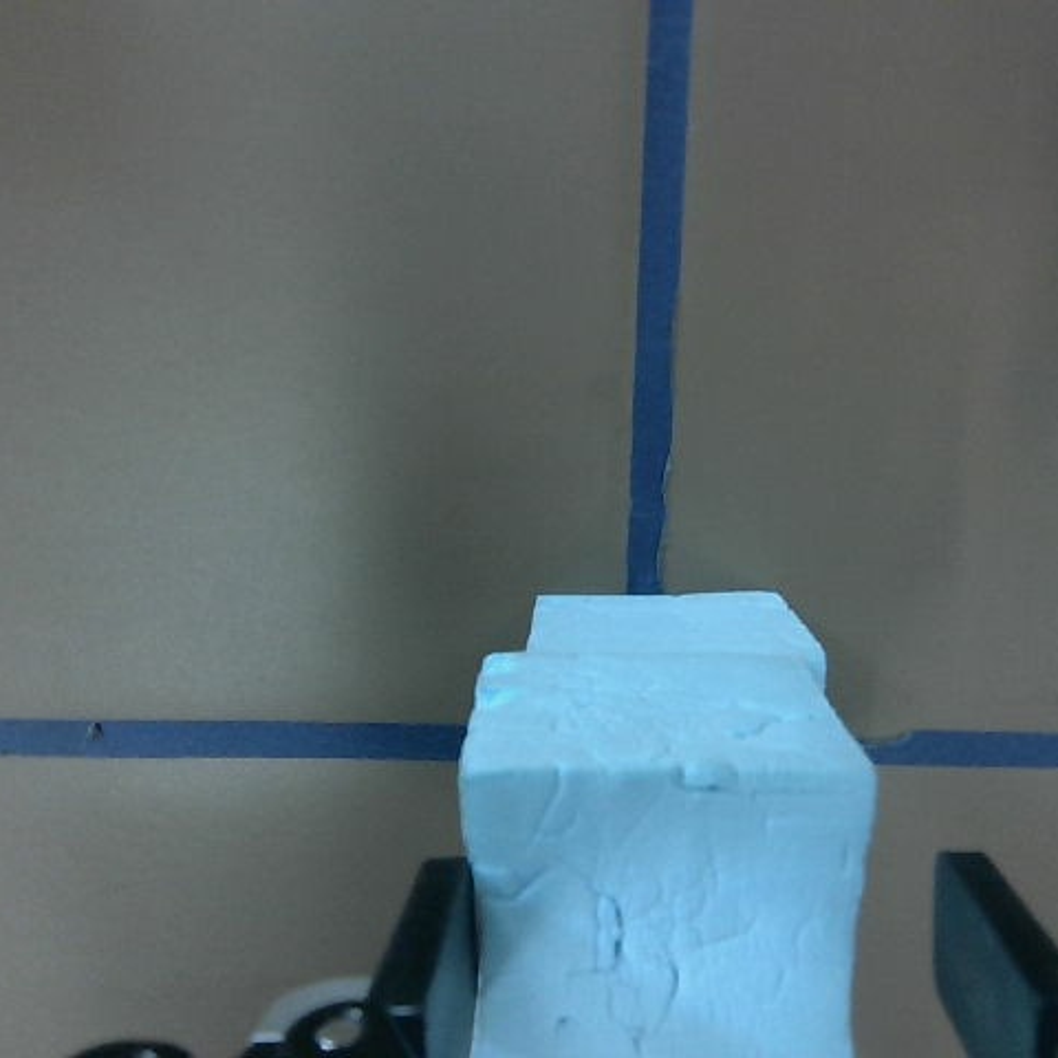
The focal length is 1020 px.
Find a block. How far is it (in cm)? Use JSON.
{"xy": [671, 805], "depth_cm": 16.4}
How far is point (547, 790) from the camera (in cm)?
16.2
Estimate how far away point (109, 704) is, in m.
0.277
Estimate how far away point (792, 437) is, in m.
0.275
